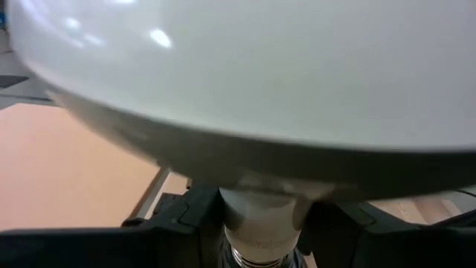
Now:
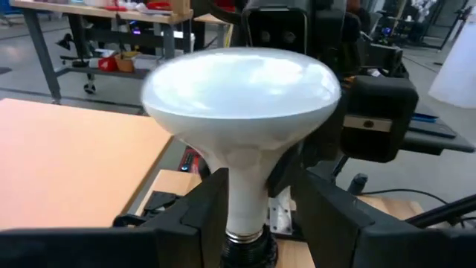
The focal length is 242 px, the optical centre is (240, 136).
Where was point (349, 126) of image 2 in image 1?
moved
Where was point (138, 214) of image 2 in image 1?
[148, 217]
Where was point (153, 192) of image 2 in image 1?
[163, 195]
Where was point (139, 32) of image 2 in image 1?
hidden
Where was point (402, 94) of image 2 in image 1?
moved
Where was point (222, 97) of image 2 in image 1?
moved
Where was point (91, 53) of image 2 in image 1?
hidden
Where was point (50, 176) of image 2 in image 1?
[58, 179]
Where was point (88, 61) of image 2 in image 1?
hidden
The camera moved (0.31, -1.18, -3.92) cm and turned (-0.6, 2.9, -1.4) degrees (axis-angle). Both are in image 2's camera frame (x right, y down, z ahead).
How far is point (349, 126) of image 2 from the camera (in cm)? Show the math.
Match in image 1: it moved, so can't triangulate
Depth by eye ≈ 18.3 cm
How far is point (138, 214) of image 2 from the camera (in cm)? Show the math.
Match in image 1: (148, 217)
Lens distortion: small
Corrected for the turn = (148, 217) rotated by (0.6, -2.9, 1.4) degrees = (132, 213)
Shift in x = 132 - 138 = -6 px, too small to triangulate
Depth by eye ≈ 52.4 cm
